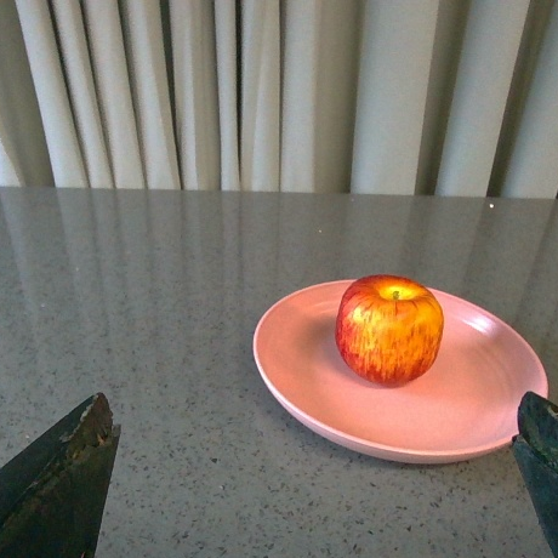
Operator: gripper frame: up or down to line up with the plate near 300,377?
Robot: down
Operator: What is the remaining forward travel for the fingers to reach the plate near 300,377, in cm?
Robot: 18.9 cm
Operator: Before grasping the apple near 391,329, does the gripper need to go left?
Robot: no
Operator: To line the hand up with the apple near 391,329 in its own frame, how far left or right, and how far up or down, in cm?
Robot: 7.1 cm to the right, then 9.8 cm down
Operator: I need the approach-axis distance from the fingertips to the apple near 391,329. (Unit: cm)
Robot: 17.3 cm
